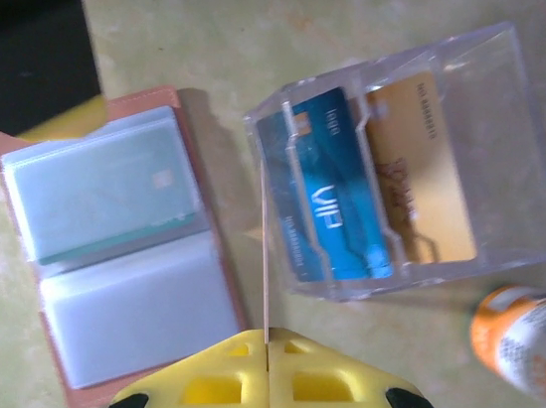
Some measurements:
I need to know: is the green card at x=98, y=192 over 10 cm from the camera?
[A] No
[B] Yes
B
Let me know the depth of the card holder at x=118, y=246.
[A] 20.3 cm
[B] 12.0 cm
A
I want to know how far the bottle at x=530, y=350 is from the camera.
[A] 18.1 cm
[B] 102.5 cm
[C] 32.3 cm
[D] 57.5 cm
A
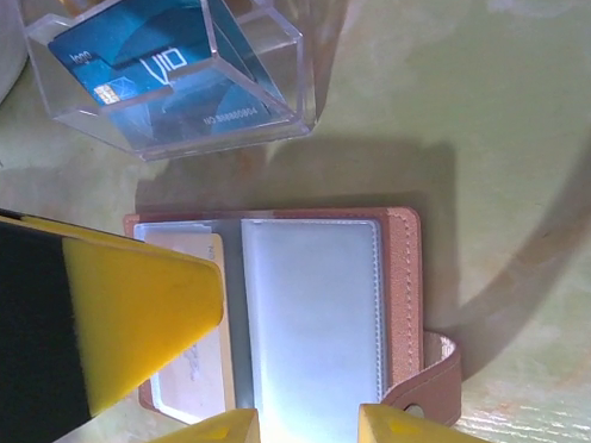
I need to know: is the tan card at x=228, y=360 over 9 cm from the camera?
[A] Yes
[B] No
A
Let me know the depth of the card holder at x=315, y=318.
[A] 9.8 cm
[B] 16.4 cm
B
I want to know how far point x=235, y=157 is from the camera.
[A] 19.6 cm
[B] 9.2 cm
A
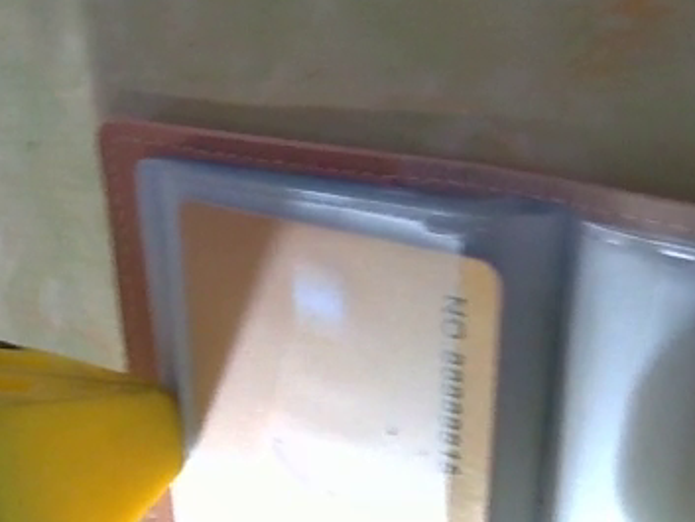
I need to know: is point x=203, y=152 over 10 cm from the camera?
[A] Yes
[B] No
A
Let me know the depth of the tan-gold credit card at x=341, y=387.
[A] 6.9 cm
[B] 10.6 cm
B
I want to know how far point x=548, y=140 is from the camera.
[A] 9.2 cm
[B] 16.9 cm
A
